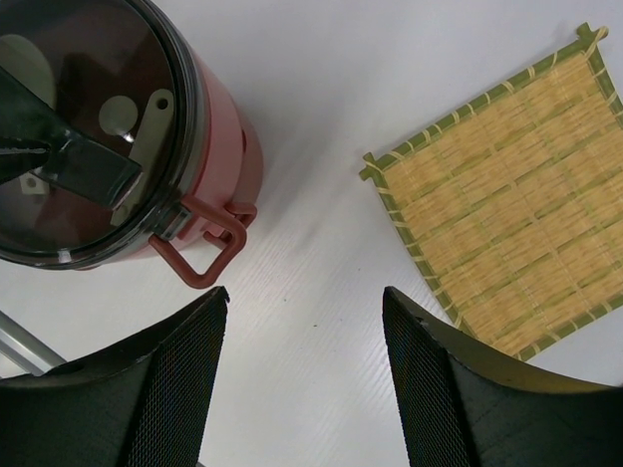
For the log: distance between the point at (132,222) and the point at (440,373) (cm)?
Approximately 14.8 centimeters
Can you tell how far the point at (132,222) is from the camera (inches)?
Approximately 7.0 inches
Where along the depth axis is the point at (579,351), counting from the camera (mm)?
Approximately 334 millimeters
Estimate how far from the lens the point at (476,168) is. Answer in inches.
Approximately 13.2 inches
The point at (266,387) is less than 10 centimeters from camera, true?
No
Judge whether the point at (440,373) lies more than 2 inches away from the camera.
Yes
